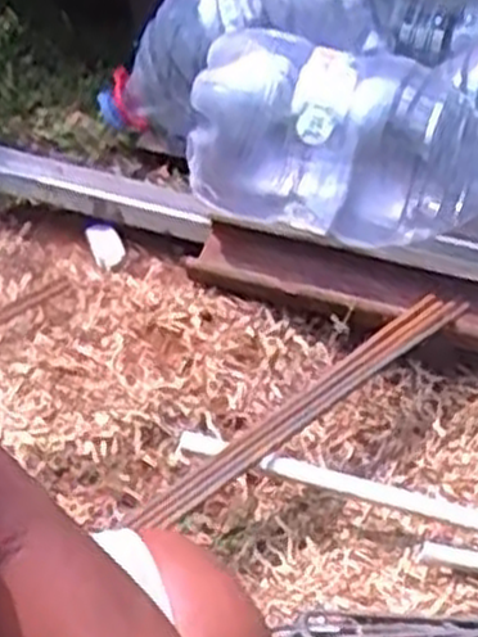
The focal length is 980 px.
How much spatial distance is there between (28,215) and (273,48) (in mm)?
494

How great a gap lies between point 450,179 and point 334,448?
0.513m

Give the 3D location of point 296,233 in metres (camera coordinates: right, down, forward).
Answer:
(0.087, -0.126, 1.498)

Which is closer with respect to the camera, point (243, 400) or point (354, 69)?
point (243, 400)

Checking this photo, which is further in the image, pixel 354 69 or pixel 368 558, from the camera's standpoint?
pixel 354 69

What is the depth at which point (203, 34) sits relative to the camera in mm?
1694

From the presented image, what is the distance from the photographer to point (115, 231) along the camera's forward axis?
1643 mm

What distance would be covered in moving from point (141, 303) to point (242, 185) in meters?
0.244

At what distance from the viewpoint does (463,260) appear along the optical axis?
4.945 ft

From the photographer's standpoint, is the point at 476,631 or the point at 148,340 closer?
the point at 476,631

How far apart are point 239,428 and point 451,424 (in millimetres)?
287

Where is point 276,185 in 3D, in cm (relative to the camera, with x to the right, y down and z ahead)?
(5.8, -19.8, 151.6)

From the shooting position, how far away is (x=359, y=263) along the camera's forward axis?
1440 mm

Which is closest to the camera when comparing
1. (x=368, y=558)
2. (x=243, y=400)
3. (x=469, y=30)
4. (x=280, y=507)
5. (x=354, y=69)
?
(x=368, y=558)

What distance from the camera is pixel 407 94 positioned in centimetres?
149.7

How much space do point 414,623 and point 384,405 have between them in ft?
1.461

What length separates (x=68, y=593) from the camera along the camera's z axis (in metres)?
0.332

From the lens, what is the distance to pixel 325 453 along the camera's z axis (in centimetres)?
126.3

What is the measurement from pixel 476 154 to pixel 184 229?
46.1 centimetres

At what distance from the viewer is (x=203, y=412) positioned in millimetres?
1265

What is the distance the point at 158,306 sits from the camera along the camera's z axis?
1451 millimetres

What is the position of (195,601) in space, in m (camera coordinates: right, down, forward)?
(-0.019, 0.124, 0.423)

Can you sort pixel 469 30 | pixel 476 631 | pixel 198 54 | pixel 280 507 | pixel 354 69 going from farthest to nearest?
pixel 469 30
pixel 198 54
pixel 354 69
pixel 280 507
pixel 476 631
